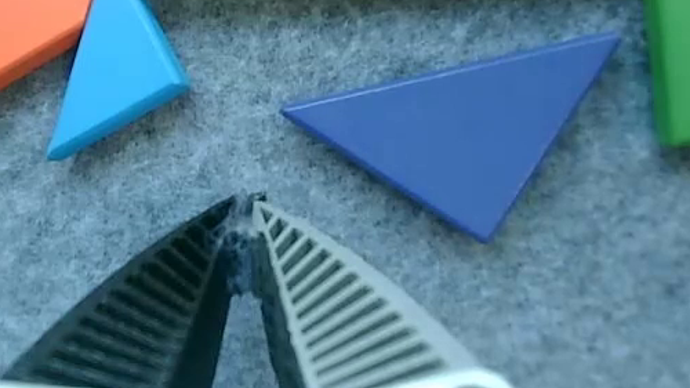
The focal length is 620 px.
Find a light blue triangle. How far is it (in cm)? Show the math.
Position in the image: (115, 61)
Opposite edges: (76, 52), (187, 85)
Span in pixels = sqrt((187 - 76)**2 + (85 - 52)**2) = 116 px
Real span ~ 2.6 cm
Depth = focal length * real span / span in pixels = 620 * 2.6 / 116 = 13.9 cm
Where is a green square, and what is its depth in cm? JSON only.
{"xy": [681, 44], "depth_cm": 11.4}
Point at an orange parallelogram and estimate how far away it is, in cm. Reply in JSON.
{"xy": [10, 3], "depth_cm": 13.7}
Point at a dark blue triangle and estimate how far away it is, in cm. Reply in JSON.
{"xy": [460, 129], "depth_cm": 11.9}
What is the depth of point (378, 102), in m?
0.12
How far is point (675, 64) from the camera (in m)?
0.11
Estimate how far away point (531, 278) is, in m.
0.12
